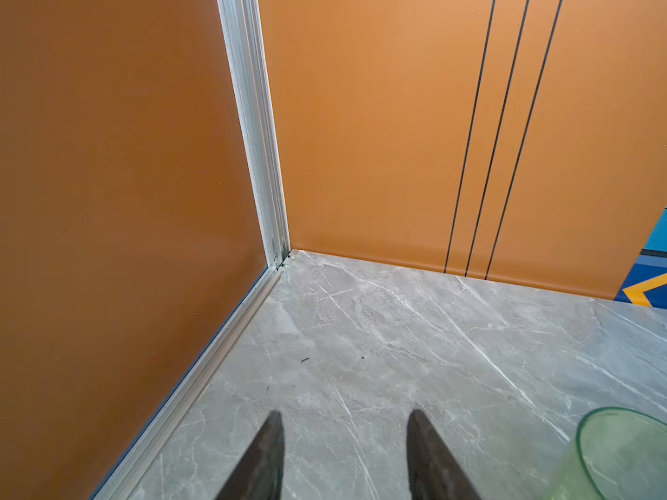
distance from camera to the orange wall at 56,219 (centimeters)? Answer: About 29.0 centimeters from the camera.
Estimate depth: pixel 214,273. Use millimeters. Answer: Looks like 508 millimeters.
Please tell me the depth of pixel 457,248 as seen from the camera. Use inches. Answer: About 21.9 inches.
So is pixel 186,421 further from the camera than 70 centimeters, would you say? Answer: Nope
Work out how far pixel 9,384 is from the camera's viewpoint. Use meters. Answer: 0.274 meters or so.
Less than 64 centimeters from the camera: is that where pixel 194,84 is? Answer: Yep
